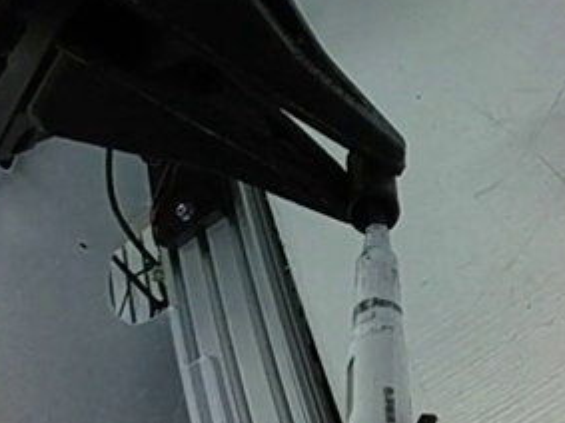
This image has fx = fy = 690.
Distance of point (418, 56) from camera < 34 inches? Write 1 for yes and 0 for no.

1

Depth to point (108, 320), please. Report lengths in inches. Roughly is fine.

22 inches

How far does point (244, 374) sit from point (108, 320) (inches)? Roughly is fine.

7 inches

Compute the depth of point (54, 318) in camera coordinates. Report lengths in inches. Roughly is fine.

24 inches

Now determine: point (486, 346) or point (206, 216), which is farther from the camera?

point (206, 216)

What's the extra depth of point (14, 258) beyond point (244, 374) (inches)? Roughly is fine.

10 inches

